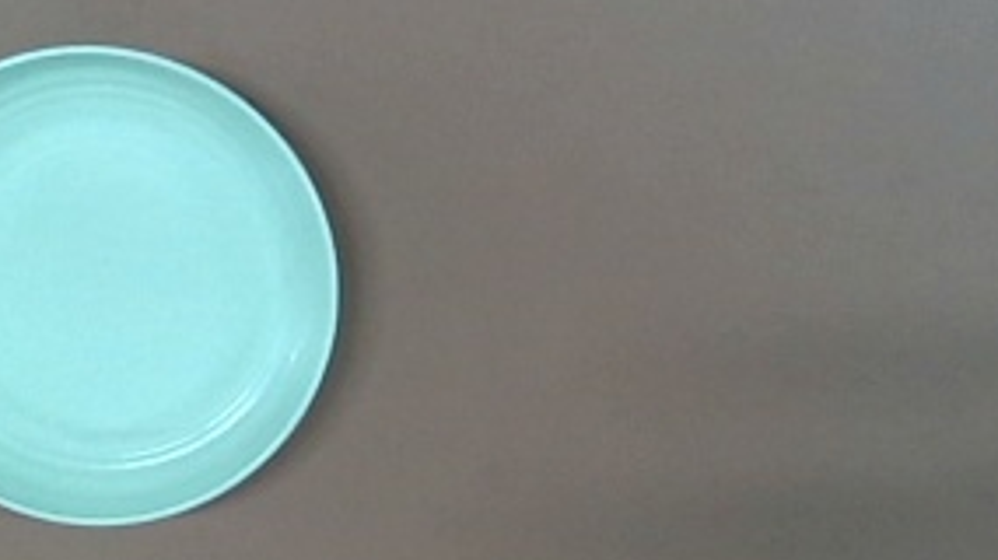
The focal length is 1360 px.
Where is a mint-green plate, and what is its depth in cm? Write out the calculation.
Location: (92, 264)
Edge pixels: (94, 47), (94, 523)
Apparent span = 523 − 47 = 476 px
Actual span ≈ 19.8 cm
Depth = focal length × actual span / apparent span = 1360 × 19.8 / 476 = 56.6 cm
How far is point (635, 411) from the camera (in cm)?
58.1
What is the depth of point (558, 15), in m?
0.56
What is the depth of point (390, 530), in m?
0.59
